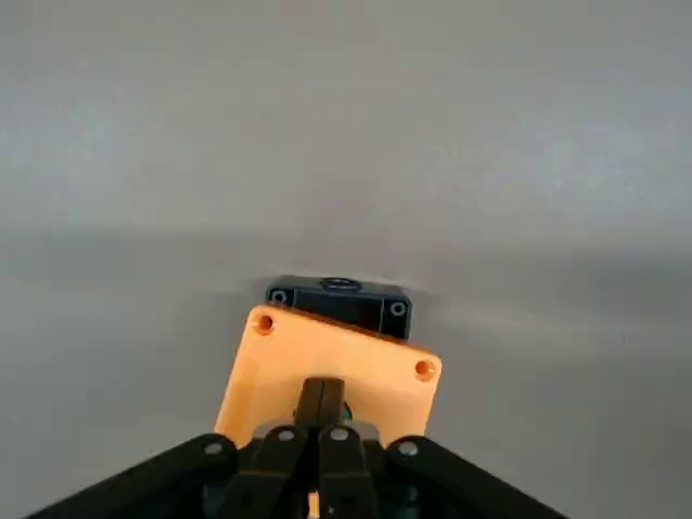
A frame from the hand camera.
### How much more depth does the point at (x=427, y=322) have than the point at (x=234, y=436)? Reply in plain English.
Around 7.0 centimeters, I think.

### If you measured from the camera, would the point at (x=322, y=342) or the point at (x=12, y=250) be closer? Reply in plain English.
Going with the point at (x=322, y=342).

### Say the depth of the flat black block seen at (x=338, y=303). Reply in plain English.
Looks like 19.9 centimeters.

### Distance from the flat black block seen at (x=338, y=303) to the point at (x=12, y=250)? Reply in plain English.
That's roughly 18.4 centimeters.

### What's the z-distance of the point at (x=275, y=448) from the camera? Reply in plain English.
It's roughly 10.3 centimeters from the lens.

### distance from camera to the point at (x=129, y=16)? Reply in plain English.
Somewhere near 21.4 centimeters.

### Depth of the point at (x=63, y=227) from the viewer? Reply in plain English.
It's roughly 22.7 centimeters from the lens.

